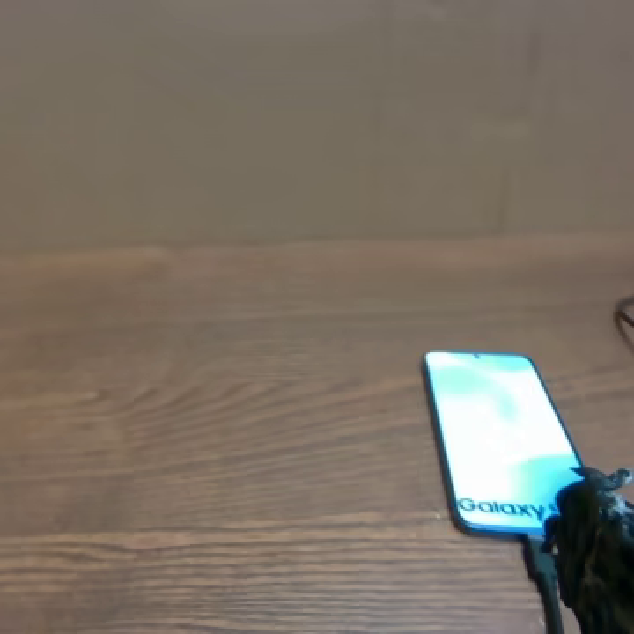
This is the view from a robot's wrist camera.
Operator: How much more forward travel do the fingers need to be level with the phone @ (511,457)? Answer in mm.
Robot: 187 millimetres along the approach axis.
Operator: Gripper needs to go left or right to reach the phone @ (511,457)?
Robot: My answer: right.
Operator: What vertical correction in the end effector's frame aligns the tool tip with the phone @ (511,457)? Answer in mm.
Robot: Move the gripper 142 millimetres down.
